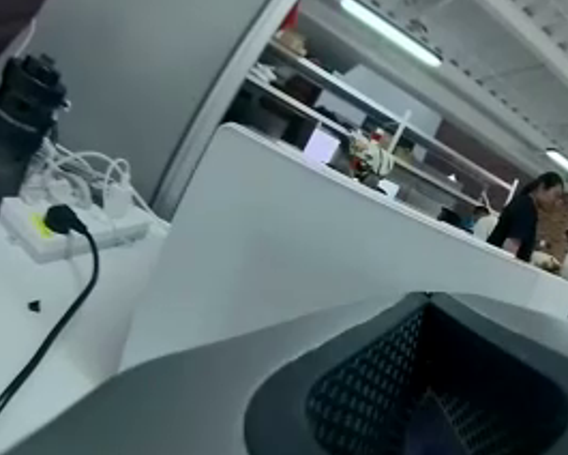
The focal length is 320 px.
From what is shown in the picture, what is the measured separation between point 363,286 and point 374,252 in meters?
0.032

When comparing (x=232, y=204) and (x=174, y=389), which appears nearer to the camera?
(x=174, y=389)

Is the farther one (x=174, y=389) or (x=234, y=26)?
(x=234, y=26)

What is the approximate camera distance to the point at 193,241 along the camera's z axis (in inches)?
10.62

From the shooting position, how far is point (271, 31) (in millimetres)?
746

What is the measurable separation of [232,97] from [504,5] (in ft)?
7.869

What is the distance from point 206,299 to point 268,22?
0.713m

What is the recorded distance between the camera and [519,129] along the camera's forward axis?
3469mm

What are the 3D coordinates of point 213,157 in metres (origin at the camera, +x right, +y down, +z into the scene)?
(-0.054, -0.049, 0.253)

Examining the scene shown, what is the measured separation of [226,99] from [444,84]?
3.885 m

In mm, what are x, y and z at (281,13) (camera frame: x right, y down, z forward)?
(-44, -521, 734)

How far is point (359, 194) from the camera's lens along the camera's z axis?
258 millimetres

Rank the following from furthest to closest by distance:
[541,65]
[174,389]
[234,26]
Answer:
[541,65] > [234,26] > [174,389]

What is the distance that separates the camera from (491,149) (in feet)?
12.545

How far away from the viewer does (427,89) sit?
144.01 inches

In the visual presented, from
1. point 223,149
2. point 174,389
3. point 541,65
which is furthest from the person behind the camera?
point 541,65

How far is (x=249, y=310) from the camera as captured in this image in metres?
0.286

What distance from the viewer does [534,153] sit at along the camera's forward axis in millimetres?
3653

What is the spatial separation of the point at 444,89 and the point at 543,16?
6.712 ft

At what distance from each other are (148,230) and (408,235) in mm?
512

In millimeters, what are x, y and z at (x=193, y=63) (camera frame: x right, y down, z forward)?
(-237, -367, 753)

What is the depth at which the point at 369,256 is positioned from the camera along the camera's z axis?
0.899ft

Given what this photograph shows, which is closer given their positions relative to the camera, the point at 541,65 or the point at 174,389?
the point at 174,389
